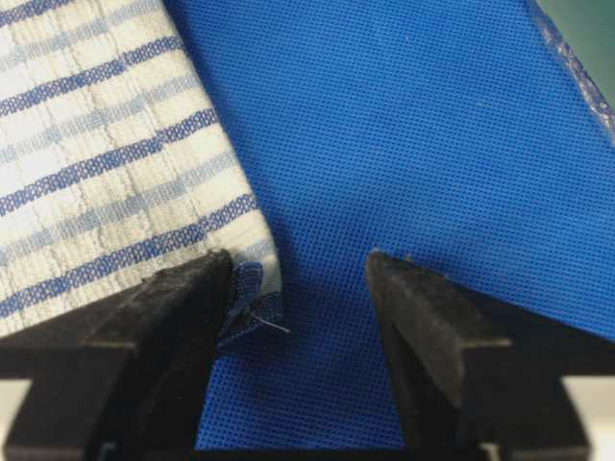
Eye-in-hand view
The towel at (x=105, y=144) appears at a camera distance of 164 millimeters.
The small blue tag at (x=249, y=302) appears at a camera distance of 157 millimeters.
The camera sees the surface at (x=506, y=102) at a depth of 177 millimeters.
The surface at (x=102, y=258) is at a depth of 157 millimeters.
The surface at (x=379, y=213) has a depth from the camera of 169 millimeters.
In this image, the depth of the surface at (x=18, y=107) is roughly 166 millimeters.
